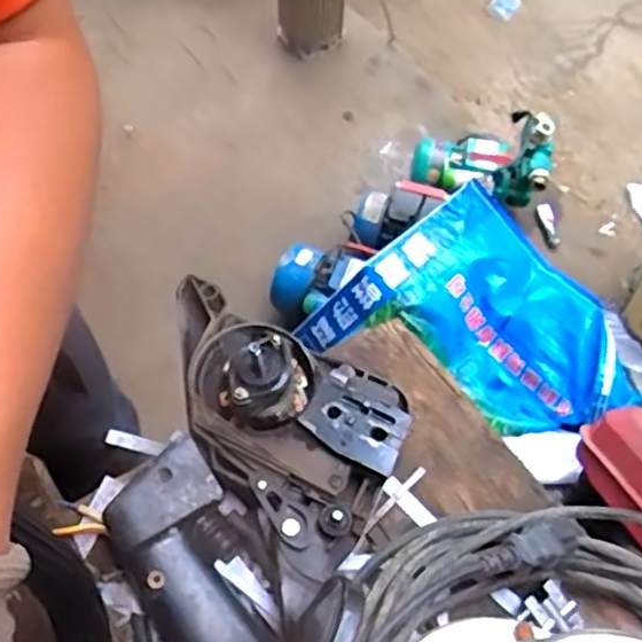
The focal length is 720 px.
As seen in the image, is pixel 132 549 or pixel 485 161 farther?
pixel 485 161

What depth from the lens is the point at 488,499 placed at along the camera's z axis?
46.6 centimetres

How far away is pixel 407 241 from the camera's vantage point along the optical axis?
1.242 metres

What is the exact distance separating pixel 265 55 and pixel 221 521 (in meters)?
1.650

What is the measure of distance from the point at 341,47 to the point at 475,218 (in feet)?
2.804

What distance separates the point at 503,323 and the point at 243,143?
0.823m

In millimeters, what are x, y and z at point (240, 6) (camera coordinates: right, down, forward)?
(-213, -831, 1917)

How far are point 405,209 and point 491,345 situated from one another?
326mm

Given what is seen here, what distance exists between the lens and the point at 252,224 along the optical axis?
1627 mm

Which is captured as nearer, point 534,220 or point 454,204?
point 454,204

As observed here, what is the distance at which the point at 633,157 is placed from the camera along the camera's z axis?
1.831 m

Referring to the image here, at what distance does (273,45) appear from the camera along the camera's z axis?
6.258ft

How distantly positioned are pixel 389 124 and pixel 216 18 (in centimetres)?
57.4

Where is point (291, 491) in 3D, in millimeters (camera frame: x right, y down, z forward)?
(-17, 101, 429)

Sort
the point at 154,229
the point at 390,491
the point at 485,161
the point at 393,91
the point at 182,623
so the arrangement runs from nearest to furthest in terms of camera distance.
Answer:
the point at 182,623, the point at 390,491, the point at 485,161, the point at 154,229, the point at 393,91

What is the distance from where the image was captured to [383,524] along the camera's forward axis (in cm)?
45.1

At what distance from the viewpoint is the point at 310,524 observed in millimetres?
422

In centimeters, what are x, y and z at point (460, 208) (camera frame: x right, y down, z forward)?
(24.4, -19.8, 126.4)

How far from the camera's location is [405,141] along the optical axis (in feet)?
5.562

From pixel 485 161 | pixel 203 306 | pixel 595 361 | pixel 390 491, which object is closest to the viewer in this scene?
pixel 390 491

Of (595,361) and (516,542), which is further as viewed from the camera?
(595,361)

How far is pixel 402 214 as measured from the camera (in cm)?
140.3

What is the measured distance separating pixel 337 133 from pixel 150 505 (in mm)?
1440
